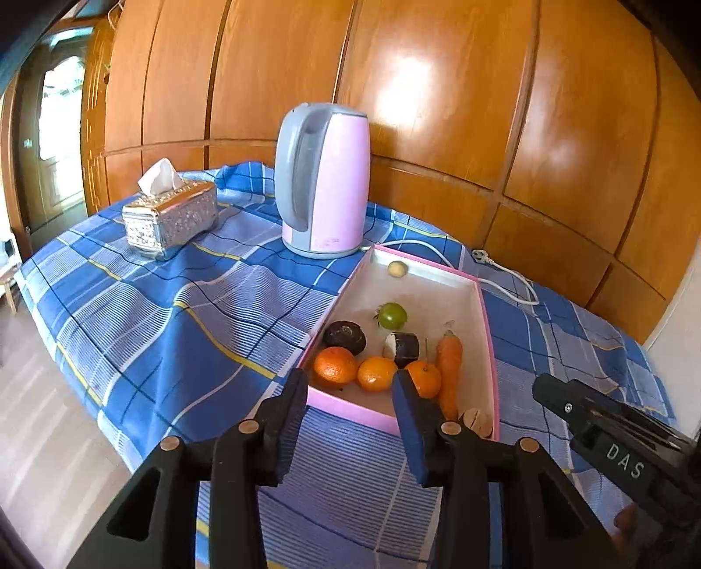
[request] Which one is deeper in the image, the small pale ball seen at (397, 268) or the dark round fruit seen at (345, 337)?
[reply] The small pale ball
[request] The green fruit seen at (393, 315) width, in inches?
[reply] 1.4 in
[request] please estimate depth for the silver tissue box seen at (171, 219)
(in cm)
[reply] 35.2 cm
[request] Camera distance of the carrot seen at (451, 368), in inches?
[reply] 9.8 in
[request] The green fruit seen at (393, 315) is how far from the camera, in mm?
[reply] 308 mm
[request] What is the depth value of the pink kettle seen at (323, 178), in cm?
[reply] 34.6 cm
